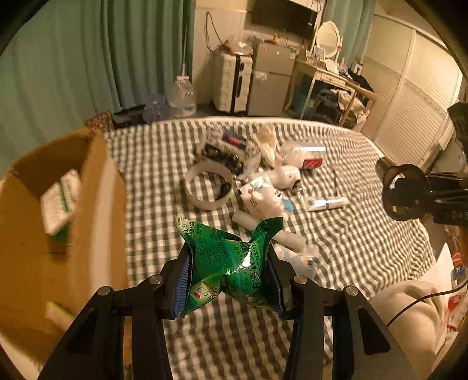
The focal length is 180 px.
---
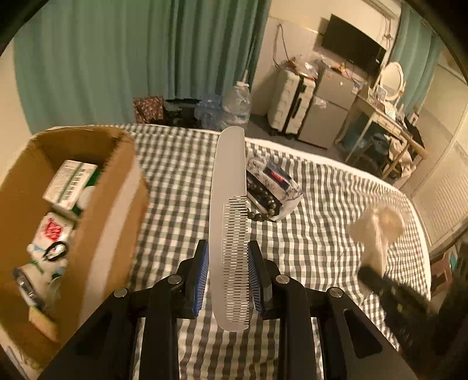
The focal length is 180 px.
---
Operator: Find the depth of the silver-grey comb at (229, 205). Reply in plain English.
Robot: Looks like 5.1 in.
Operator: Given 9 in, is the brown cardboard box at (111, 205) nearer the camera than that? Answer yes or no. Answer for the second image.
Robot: yes
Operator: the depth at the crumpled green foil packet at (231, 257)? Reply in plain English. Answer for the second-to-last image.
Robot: It's roughly 3.6 in from the lens.
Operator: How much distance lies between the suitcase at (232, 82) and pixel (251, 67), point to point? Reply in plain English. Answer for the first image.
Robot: I'd say 8.7 in.
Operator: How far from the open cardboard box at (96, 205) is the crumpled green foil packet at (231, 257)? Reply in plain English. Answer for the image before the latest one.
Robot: My estimate is 5.8 in.
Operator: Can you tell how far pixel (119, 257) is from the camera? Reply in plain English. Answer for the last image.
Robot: The camera is 6.0 in from pixel (119, 257).
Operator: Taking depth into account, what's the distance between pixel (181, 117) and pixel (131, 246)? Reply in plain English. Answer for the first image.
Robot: Straight line: 53.3 in.
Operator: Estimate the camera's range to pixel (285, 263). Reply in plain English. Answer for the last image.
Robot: Pixel (285, 263) sits about 9.5 in away.
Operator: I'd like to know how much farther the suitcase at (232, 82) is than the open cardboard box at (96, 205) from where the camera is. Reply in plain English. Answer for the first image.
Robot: 44.7 in more distance.
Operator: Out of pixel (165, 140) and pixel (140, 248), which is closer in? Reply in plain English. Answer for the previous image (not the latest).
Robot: The nearer one is pixel (140, 248).
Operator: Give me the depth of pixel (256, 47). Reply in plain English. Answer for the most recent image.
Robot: 47.1 in, roughly.
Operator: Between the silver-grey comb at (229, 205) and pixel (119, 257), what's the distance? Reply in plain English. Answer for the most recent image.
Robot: ~5.0 in
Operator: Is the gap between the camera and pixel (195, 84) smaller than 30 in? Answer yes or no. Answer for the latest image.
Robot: no
